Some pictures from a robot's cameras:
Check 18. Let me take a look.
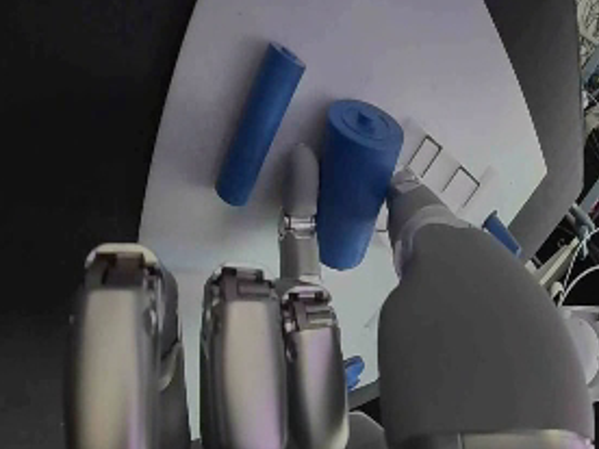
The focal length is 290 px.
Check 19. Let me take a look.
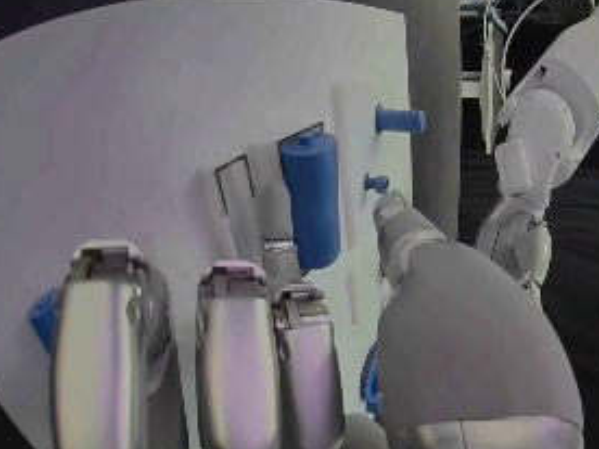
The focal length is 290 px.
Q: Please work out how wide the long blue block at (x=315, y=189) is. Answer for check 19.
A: 2.6 cm
